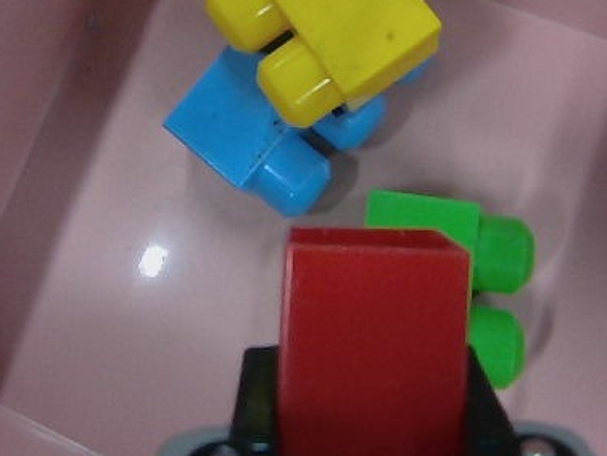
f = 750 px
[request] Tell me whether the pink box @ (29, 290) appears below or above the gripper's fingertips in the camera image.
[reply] above
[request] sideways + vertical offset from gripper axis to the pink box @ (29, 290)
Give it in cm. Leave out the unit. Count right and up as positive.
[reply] (-12.1, -2.5)
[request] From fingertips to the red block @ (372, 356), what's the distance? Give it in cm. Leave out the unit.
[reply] 3.4
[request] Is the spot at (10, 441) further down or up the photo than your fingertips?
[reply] down
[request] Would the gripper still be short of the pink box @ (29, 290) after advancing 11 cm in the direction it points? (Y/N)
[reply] Y
